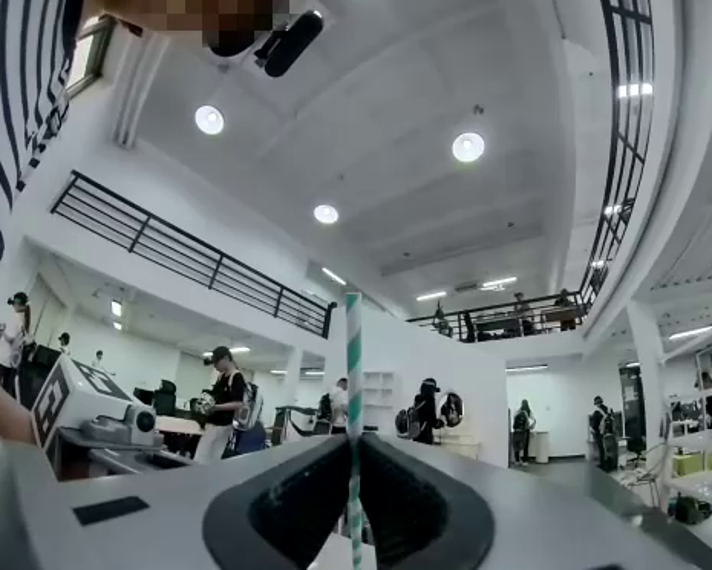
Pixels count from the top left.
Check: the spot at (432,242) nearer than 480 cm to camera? No.
